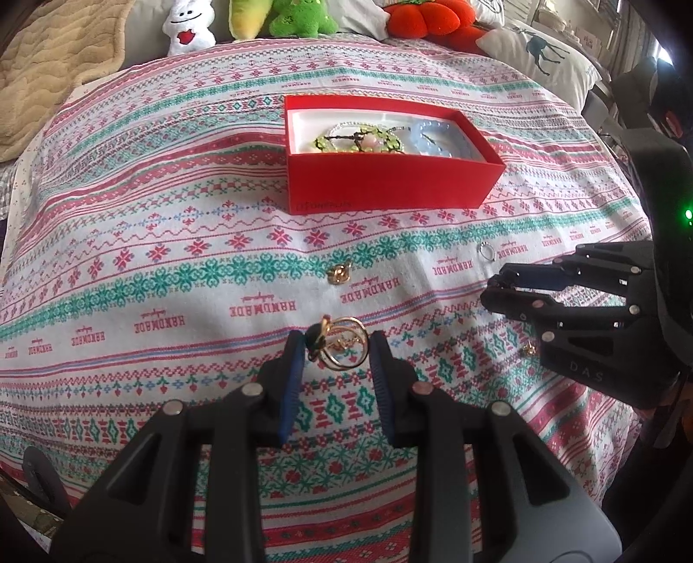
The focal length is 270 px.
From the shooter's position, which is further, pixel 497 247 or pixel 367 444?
pixel 497 247

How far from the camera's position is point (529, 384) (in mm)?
141

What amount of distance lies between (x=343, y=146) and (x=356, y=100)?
5.9 centimetres

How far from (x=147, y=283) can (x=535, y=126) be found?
61.5 centimetres

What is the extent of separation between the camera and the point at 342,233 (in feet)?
0.631

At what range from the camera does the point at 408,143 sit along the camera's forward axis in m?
0.202

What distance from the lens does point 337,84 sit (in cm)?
30.3

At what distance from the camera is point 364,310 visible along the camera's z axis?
0.166 meters

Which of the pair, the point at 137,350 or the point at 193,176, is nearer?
the point at 137,350

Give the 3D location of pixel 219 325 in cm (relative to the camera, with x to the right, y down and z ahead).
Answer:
(-6.7, 3.0, 14.3)

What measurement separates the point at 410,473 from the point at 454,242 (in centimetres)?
16.8

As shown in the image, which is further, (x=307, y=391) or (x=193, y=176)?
(x=193, y=176)

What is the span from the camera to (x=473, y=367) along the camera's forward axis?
0.145 meters

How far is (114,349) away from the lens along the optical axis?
0.126 metres

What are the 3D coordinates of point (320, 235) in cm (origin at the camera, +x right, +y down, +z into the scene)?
(-1.1, -2.7, 19.2)

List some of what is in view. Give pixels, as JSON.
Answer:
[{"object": "gold hoop earring", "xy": [341, 341]}]

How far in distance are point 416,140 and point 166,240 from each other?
213 mm

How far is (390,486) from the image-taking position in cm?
10.4
